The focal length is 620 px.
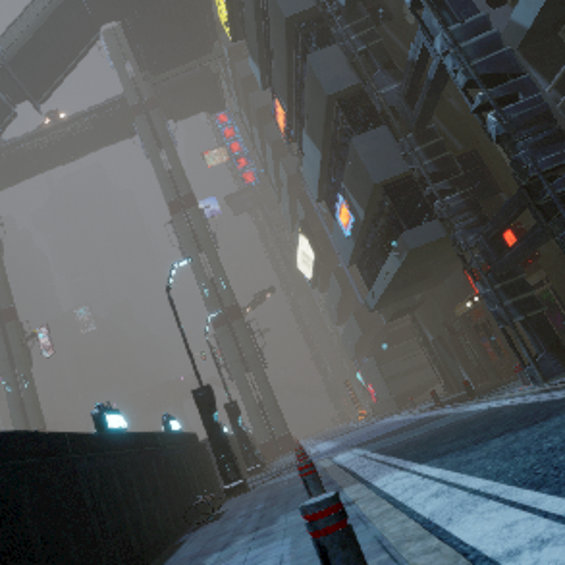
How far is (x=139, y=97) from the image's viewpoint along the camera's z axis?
46.9 metres

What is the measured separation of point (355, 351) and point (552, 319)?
30161 mm

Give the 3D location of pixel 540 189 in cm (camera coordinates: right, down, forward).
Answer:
(449, -174, 1181)

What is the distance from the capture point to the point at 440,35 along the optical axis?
39.1ft

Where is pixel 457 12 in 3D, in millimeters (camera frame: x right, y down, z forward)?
(3278, -5197, 11964)

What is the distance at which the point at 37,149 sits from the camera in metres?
48.6

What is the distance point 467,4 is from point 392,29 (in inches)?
258

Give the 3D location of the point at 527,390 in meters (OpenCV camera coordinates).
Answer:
(5.41, 2.33, 15.64)

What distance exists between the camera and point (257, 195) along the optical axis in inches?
2941

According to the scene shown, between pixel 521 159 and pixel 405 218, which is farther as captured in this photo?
pixel 405 218

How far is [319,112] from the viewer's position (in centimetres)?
1951

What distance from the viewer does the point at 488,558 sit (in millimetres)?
3984

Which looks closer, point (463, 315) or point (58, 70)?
point (463, 315)

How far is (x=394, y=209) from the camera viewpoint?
686 inches

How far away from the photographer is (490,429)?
1053cm

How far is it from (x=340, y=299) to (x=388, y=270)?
25774 millimetres

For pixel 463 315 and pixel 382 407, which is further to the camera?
pixel 382 407

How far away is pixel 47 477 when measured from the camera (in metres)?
6.61

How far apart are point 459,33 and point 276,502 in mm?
9259

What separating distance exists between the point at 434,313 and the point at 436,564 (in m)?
24.9

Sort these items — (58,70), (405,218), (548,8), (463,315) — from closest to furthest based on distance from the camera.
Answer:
(548,8) < (405,218) < (463,315) < (58,70)

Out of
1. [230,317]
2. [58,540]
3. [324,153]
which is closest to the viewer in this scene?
[58,540]

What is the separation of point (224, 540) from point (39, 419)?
36.8 meters
